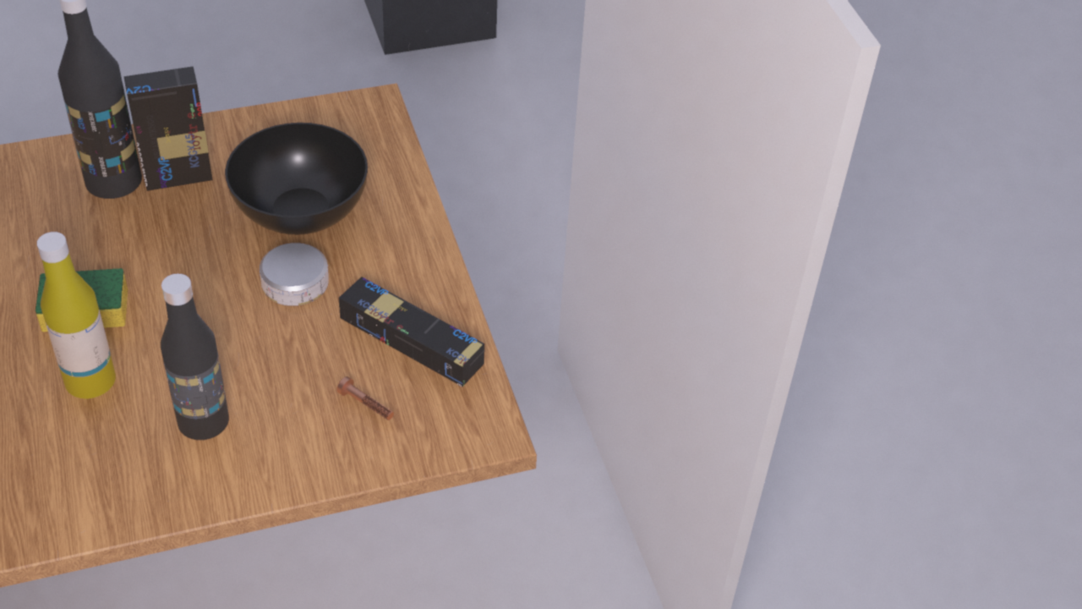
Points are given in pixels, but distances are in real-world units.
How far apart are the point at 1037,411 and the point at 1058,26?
4.063 feet

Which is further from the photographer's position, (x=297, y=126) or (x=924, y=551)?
(x=924, y=551)

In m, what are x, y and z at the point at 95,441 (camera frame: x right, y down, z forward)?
(-0.514, 0.157, 1.684)

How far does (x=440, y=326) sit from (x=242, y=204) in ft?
1.028

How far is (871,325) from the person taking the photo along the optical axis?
2817 mm

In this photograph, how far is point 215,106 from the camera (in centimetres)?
317.1

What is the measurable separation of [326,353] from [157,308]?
228 mm

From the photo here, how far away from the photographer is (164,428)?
170.1 centimetres

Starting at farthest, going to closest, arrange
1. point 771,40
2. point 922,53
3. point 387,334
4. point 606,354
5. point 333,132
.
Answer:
point 922,53, point 606,354, point 333,132, point 387,334, point 771,40

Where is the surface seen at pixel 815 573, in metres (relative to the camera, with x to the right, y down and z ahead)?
(0.456, 0.448, 2.427)

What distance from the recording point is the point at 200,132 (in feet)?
6.318

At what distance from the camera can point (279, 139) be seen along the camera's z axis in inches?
77.72

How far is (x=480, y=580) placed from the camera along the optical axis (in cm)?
238.9

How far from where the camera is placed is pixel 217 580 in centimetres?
236.7

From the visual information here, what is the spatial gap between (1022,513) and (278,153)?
1428 millimetres

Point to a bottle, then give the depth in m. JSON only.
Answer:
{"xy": [73, 322], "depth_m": 1.631}

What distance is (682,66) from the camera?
1.825 meters

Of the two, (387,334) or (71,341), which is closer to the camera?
(71,341)
